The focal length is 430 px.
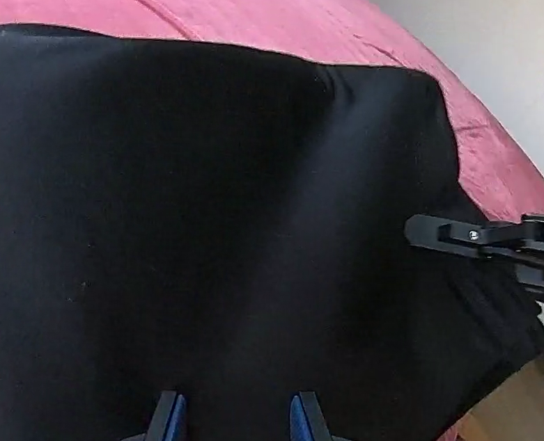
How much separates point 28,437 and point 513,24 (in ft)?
6.813

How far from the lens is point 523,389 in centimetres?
142.0

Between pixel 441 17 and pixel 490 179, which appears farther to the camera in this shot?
pixel 441 17

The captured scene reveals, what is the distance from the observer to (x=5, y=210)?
133 mm

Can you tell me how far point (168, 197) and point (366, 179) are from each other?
0.311ft

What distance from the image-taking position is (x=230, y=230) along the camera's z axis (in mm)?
167

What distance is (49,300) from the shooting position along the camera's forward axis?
4.94 inches

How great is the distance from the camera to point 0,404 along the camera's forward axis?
0.106 meters

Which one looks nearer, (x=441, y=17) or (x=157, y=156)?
(x=157, y=156)

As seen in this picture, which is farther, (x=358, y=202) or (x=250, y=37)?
(x=250, y=37)

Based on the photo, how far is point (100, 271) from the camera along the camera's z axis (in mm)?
136

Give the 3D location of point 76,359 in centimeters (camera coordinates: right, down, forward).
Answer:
(-6.3, 4.3, 12.1)

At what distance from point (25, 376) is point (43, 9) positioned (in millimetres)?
333

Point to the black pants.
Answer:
(176, 234)

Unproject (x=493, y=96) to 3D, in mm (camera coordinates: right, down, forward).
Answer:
(964, -572, 1644)

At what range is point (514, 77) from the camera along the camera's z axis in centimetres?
157.4

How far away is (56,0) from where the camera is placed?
327 mm

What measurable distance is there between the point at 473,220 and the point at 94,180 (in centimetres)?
20.1
